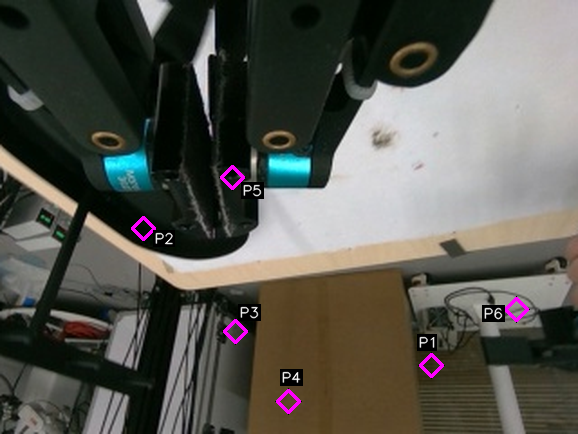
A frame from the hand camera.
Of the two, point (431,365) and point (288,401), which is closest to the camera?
It looks like point (288,401) is nearer.
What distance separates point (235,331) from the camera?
Somewhere near 7.5 feet.
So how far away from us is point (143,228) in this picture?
Looks like 1.5 feet.
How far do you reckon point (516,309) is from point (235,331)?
4.9 feet
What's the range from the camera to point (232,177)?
Around 0.3 feet.
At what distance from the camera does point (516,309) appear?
Point (516,309) sits about 6.8 feet away.
